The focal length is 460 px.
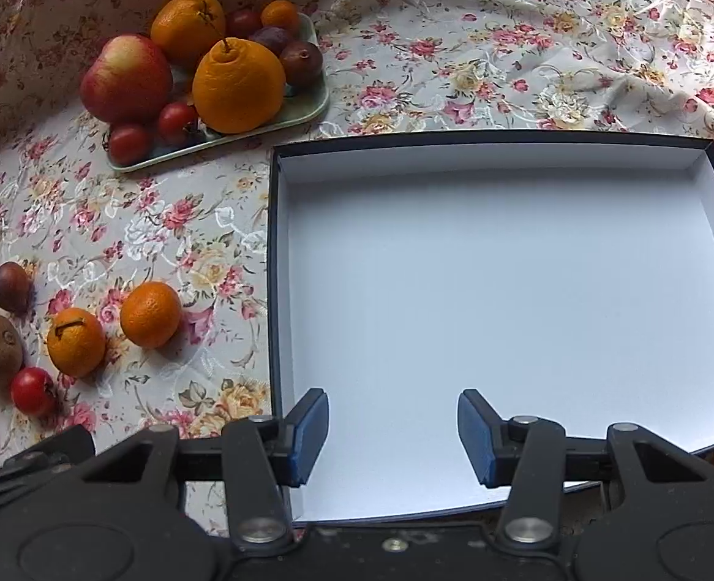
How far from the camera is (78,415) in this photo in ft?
0.837

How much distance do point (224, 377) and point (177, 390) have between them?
0.105 ft

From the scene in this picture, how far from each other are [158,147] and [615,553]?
0.370 meters

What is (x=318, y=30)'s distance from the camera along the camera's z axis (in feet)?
1.191

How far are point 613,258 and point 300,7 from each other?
0.342 m

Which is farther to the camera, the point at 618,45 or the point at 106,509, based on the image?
the point at 618,45

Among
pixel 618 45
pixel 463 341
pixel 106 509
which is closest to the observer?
pixel 106 509

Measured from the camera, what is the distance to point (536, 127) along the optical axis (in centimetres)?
31.0

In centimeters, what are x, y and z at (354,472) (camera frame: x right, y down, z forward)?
(-0.3, 10.0, 23.8)

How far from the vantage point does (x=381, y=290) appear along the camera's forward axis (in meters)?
0.272

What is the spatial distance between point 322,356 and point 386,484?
0.081m

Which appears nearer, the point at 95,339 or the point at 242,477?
the point at 242,477

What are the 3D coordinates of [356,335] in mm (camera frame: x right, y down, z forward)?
(0, 26, 263)

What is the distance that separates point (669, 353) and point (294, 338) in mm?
241

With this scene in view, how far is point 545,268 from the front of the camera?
270mm

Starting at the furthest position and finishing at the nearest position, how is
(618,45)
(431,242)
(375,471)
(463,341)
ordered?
(618,45) > (431,242) > (463,341) > (375,471)

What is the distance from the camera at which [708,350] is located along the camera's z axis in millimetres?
243

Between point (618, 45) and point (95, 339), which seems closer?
point (95, 339)

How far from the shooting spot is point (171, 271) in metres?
0.287

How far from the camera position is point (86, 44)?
0.329m

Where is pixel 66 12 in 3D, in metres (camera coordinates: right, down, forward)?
(-0.268, -0.245, 0.291)

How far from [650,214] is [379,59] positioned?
249 millimetres

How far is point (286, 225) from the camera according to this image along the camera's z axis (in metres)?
0.282
